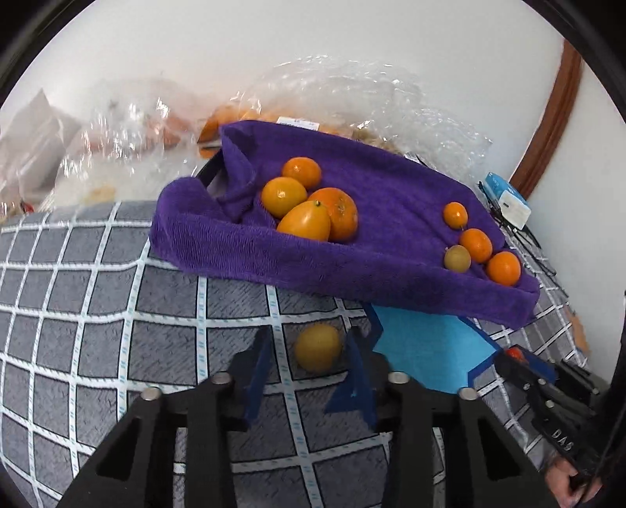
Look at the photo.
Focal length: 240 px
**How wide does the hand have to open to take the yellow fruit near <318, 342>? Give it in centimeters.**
2.2 centimeters

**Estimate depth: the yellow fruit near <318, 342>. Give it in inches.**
4.4 inches

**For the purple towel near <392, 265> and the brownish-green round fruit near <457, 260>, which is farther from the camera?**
the brownish-green round fruit

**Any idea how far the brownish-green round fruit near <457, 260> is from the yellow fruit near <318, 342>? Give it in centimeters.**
14.9 centimeters

